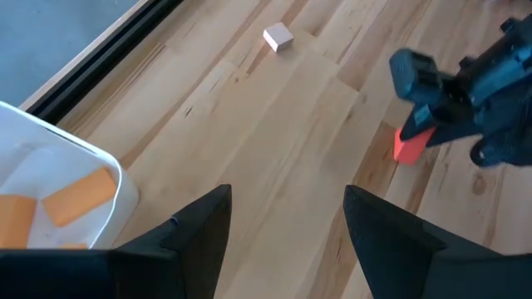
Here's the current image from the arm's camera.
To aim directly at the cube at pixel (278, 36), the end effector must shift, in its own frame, up.
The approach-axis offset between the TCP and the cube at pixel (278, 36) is 12 in.
